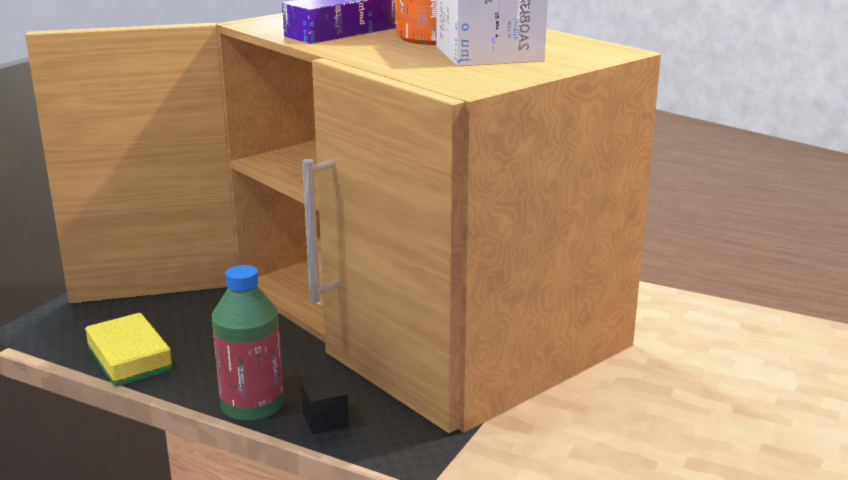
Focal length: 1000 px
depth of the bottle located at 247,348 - 95 centimeters
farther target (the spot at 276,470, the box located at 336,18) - the spot at 276,470
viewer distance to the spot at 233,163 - 118 centimeters
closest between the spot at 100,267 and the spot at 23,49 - the spot at 100,267
